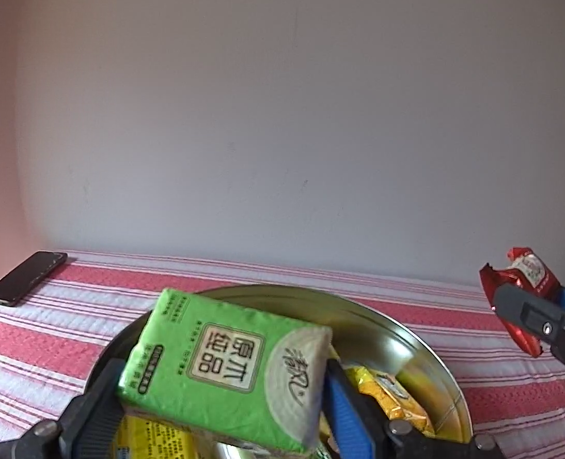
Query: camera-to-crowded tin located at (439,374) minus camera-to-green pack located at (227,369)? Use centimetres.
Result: Approximately 11.9 centimeters.
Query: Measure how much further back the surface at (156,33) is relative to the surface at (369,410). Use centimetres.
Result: Approximately 30.3 centimeters.
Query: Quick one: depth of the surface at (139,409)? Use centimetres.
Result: Approximately 7.9 centimeters.
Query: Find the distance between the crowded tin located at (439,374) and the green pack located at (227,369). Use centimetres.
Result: Approximately 19.9 centimeters.
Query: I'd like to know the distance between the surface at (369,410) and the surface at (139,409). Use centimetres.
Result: Approximately 7.0 centimeters.
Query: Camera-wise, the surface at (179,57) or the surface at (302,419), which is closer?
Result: The surface at (302,419).
